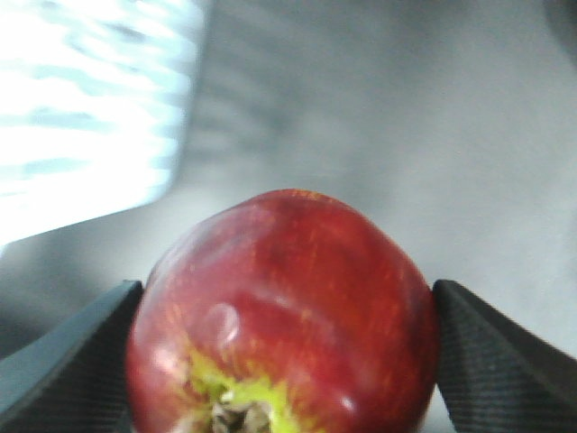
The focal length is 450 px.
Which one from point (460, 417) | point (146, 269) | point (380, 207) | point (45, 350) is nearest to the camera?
point (45, 350)

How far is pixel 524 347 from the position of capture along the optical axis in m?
0.085

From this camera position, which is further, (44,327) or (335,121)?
(44,327)

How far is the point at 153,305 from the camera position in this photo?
94 mm

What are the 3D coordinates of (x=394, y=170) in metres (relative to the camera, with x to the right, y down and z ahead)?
(0.058, -0.018, 0.248)

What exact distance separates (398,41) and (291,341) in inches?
7.98

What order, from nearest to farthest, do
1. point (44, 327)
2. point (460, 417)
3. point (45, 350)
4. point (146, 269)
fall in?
point (45, 350)
point (460, 417)
point (146, 269)
point (44, 327)

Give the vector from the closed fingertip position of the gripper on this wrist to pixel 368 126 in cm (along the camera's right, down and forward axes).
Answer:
(4.4, -7.3, 13.0)

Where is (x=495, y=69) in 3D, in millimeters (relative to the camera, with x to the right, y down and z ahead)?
(106, -69, 232)

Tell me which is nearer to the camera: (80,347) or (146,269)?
(80,347)

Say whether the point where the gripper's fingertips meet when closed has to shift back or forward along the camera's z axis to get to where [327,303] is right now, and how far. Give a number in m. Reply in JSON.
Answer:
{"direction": "back", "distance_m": 0.028}

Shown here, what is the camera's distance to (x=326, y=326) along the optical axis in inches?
3.52

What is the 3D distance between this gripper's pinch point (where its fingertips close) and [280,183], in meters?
0.151

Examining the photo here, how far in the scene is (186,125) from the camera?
28.5 centimetres

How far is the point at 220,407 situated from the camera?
0.088 m

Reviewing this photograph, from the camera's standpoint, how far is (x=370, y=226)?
0.117 m

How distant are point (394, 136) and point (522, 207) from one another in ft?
0.244

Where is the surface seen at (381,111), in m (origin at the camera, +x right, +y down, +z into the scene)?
(0.051, -0.051, 0.248)

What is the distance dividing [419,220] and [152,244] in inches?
6.52

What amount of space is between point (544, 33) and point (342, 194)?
12.9cm

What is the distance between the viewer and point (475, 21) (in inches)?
9.17

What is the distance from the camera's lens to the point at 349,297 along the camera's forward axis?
9.4 cm

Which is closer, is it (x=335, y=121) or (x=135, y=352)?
(x=135, y=352)

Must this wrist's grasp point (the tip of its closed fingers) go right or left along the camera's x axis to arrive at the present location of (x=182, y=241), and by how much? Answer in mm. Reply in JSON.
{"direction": "left", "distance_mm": 27}

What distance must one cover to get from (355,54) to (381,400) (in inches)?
8.01

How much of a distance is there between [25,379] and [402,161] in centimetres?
20.9

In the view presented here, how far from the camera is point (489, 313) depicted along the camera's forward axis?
0.099 metres
